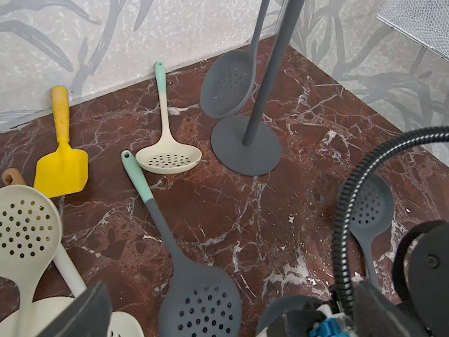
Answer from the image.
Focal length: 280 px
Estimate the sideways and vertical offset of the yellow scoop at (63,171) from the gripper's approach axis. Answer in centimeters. 24.9 cm to the left / 13.4 cm down
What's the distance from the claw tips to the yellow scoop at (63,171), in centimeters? roughly 39.9 cm
